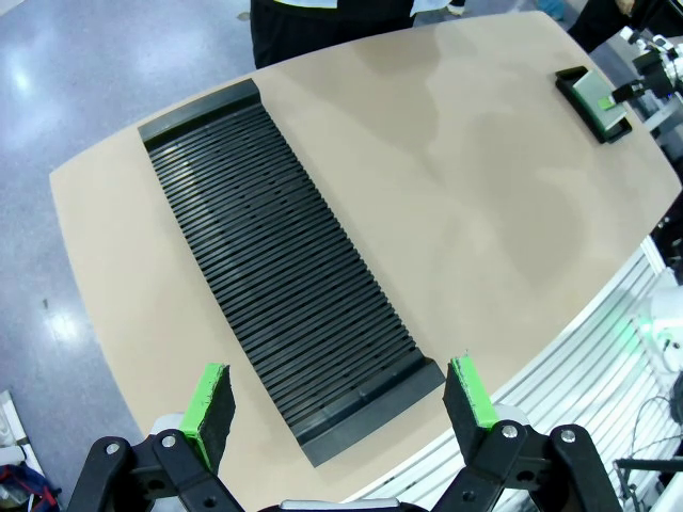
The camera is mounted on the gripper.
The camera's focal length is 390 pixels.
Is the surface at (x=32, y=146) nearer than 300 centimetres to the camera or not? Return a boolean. true
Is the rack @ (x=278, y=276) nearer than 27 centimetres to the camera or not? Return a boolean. false
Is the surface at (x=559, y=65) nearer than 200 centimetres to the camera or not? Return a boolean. true
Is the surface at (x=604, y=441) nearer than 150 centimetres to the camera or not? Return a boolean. true
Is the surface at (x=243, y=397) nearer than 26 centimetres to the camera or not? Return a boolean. false
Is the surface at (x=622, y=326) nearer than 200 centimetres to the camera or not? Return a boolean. true
